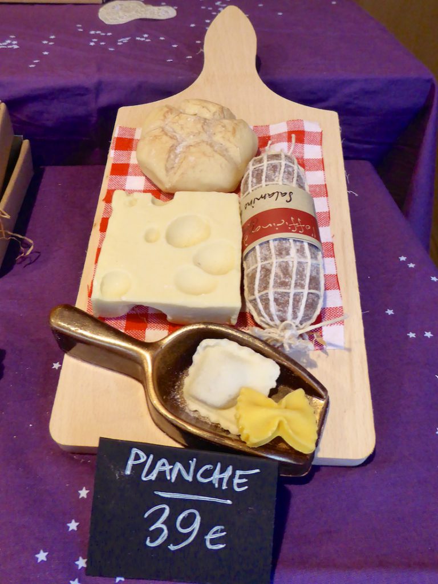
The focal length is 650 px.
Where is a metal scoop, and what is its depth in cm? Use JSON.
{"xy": [171, 374], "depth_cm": 35.6}
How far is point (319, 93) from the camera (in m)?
0.489
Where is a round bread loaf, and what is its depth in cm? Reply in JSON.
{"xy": [195, 147], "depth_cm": 41.4}
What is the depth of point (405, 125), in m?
0.506
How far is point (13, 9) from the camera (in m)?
0.533
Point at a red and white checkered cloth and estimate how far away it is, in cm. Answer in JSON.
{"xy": [317, 188], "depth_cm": 44.0}
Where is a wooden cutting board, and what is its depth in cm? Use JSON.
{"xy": [337, 370], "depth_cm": 37.5}
